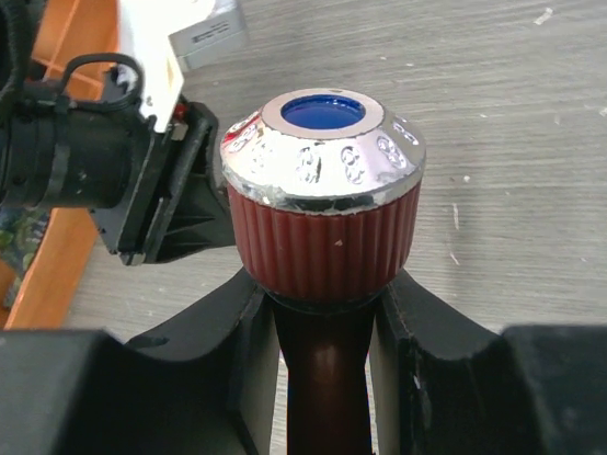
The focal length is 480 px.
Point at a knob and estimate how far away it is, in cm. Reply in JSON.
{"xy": [323, 156], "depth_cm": 8.1}
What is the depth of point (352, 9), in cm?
35.7
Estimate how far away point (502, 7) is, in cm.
30.7
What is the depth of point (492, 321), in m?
0.28
